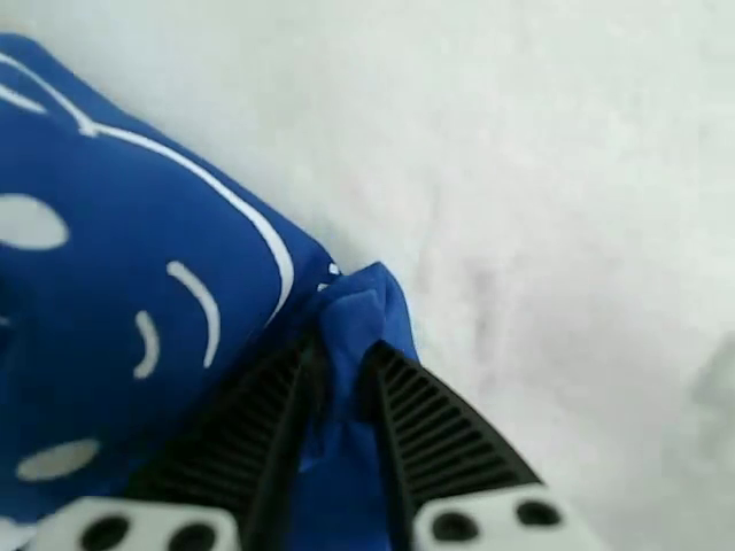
The point at 501,424 and the point at 471,92: which one is nearer to the camera?
a) the point at 501,424
b) the point at 471,92
b) the point at 471,92

Range to the point at 248,231?
a) 76 millimetres
b) 110 millimetres
b) 110 millimetres

camera to the point at 155,99 distance pls
a) 117 millimetres
b) 28 millimetres
c) 57 millimetres
a) 117 millimetres

How far off is the point at 248,265 from whoever took this picture?
a) 109 millimetres
b) 61 millimetres
c) 196 millimetres
a) 109 millimetres

Compute the depth of the point at 493,216 in camera coordinates.
a) 128 millimetres
b) 29 millimetres
c) 61 millimetres
d) 14 millimetres
a) 128 millimetres

How far into the scene is the point at 569,191, counting from the camera?
a) 58 millimetres
b) 126 millimetres
b) 126 millimetres

